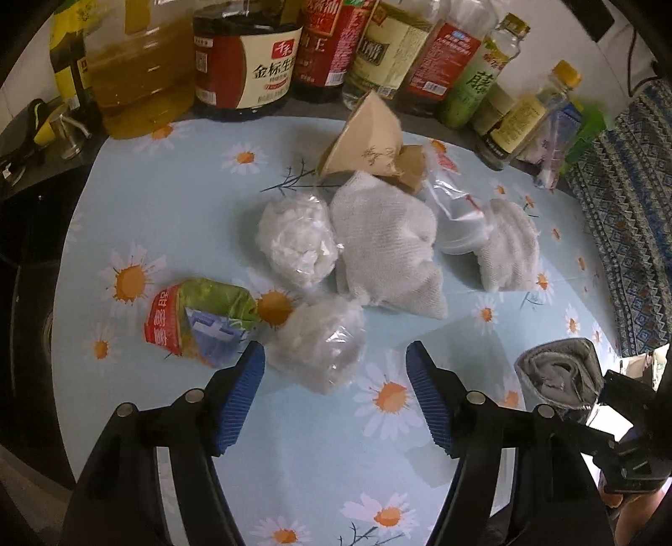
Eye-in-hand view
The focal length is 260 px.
Q: Can you tell how far the brown paper cup seen at [366, 143] is from the camera? No need to be exact. Reply in plain English.
A: That's 16 cm.
Q: Camera-to-point at [247, 417] range? No need to be exact. Reply in plain English.
A: Approximately 13 cm.
Q: I want to know how far the point at [407, 80] is from the camera. No need to be exact. Reply in plain English.
A: The camera is 22 cm from the point at [407, 80].
Q: What's the depth of the point at [517, 247] in this frame? No need to be exact. Reply in plain English.
A: Its depth is about 17 cm.
